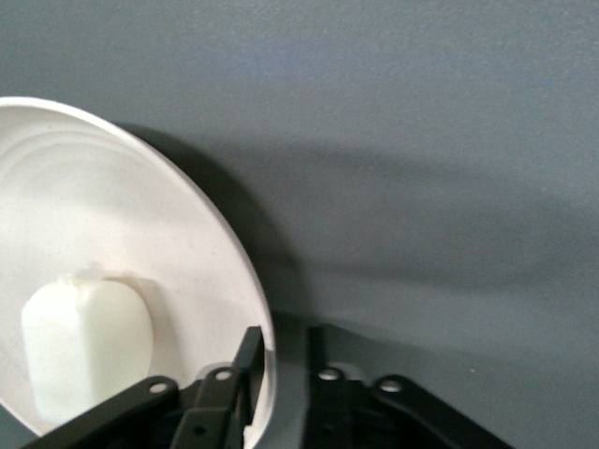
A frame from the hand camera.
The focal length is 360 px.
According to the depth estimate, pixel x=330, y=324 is seventeen centimetres from the camera.
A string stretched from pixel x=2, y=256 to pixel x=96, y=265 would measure six centimetres.
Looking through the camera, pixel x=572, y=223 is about thirteen centimetres away.
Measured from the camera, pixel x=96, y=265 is eighteen centimetres away.
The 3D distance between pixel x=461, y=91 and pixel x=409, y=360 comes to eleven centimetres.
